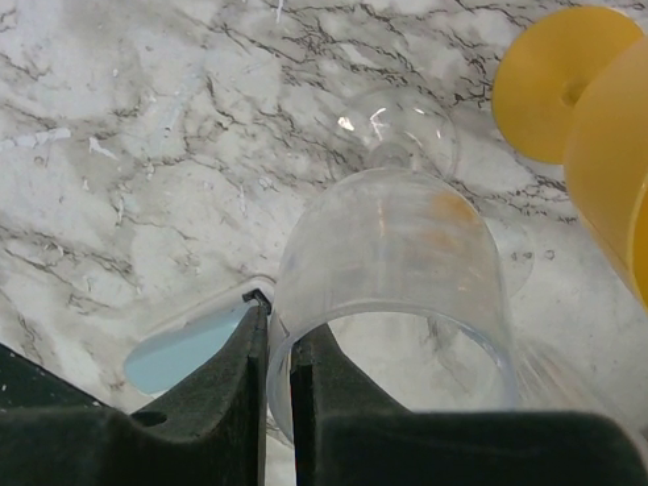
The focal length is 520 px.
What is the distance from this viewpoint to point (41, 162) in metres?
0.298

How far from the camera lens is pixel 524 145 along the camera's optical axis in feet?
0.875

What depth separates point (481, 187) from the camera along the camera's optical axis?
0.281 metres

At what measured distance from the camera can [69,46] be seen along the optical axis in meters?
0.270

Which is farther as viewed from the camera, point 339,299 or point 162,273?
point 162,273

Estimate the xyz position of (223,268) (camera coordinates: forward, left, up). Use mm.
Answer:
(315, 62, -15)

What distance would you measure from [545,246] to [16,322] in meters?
0.344

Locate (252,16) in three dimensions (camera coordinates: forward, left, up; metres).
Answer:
(0.256, 0.036, 0.112)

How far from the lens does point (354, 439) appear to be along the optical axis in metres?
0.033

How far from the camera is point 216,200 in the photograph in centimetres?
29.8

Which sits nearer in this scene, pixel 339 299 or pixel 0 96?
pixel 339 299

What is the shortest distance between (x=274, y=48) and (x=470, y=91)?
0.330 ft

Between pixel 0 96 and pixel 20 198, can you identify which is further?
pixel 20 198

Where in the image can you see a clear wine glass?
(391, 249)

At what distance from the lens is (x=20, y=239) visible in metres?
0.321

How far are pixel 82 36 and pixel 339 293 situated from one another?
222 millimetres

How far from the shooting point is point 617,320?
30.5 cm

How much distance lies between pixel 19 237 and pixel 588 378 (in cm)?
36.7
